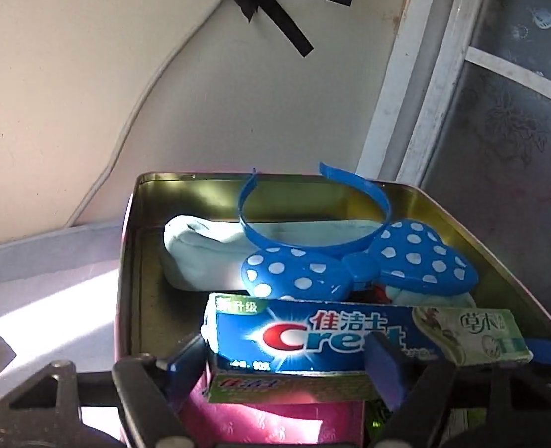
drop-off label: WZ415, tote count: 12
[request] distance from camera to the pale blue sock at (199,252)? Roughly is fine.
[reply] about 256 mm
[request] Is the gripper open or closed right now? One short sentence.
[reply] The gripper is open, with its black fingers spread apart.
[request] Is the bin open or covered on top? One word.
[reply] Open
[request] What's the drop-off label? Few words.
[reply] WZ415
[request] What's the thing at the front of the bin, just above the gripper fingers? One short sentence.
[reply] It's a blue, green and red Crest toothpaste box.
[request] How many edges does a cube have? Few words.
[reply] 12 edges
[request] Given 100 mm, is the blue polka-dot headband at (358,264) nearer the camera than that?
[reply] nope
